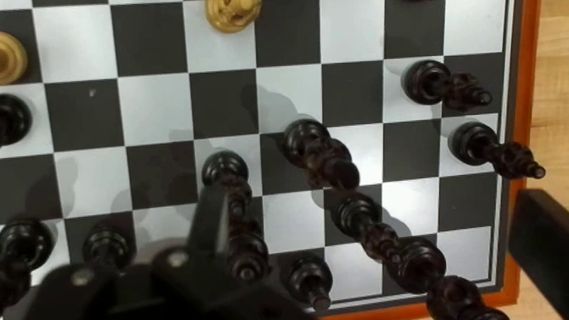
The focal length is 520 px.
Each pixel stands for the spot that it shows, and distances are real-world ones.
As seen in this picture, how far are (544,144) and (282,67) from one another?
0.693 ft

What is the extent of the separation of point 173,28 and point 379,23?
122mm

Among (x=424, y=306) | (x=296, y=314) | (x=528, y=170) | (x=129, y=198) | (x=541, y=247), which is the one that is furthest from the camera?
(x=424, y=306)

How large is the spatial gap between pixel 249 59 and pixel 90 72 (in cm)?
9.0

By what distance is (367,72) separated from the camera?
1.043 ft

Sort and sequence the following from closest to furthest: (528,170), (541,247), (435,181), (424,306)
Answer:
(541,247)
(528,170)
(435,181)
(424,306)

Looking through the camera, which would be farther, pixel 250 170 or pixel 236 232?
pixel 250 170

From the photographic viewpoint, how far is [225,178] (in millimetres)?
281

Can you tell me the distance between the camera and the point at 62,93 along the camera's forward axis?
0.288 m

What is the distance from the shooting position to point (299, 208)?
0.332 m

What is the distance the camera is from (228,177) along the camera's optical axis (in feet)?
0.916

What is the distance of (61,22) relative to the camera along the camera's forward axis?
279mm

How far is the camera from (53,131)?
292 mm

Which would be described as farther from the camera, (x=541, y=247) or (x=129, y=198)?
(x=129, y=198)

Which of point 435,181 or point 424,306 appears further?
point 424,306

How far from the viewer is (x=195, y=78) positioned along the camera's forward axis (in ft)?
0.983

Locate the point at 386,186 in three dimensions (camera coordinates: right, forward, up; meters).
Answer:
(0.066, 0.340, -0.017)

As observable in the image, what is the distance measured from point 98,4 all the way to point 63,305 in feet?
0.732

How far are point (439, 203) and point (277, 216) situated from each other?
11.0 centimetres

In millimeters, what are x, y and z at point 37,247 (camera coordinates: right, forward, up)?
(-140, 292, -50)

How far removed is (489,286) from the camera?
0.375 m

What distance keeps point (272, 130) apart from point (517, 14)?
0.171m

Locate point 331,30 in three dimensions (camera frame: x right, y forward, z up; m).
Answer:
(0.028, 0.307, 0.077)
